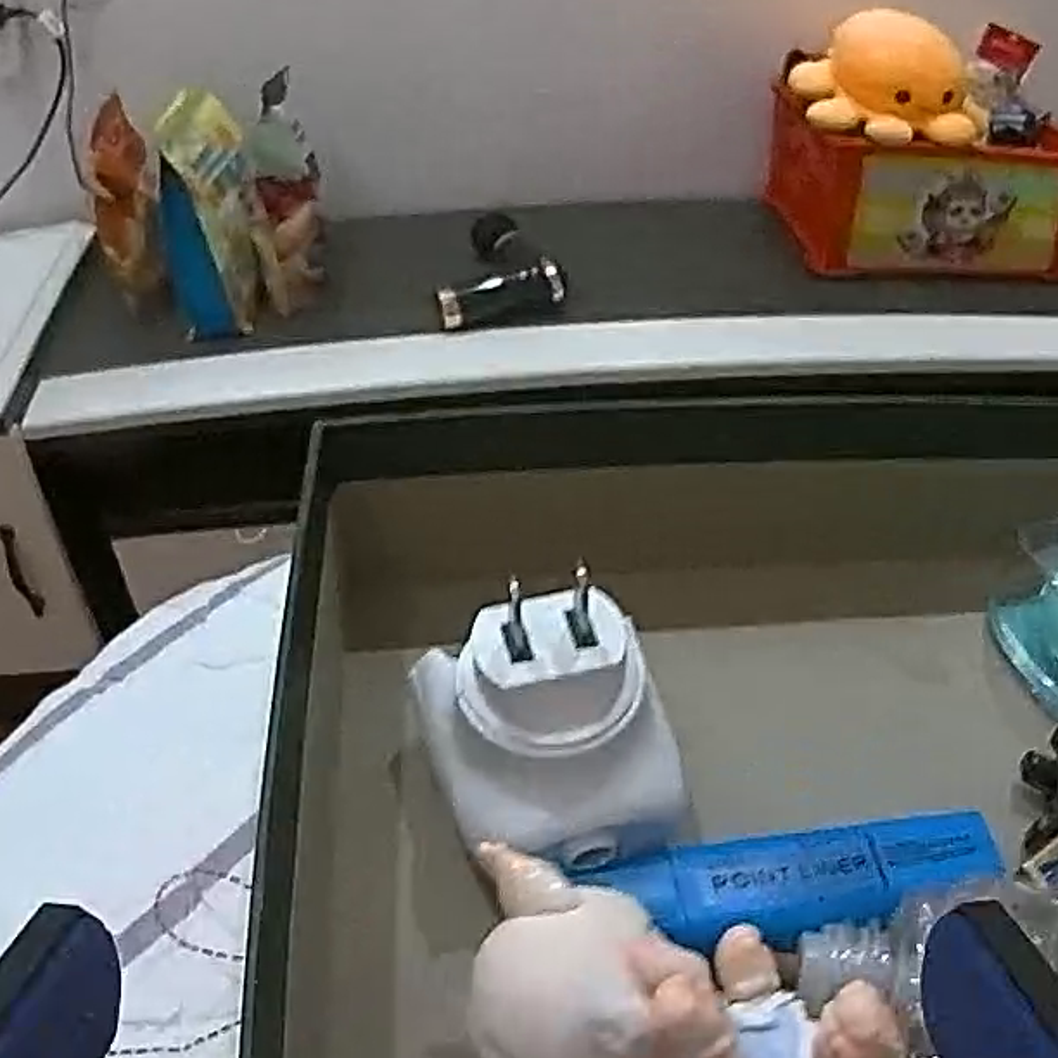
### I need the width of the white plug adapter seen at (554, 725). [cm]
4.9

### Next: the blue marker seen at (811, 870) or the big-headed doll seen at (657, 1034), which is closer to the camera?
big-headed doll

### So how far away from us is the dark-rimmed tray seen at (279, 868) in this picture (cm)?
17.7

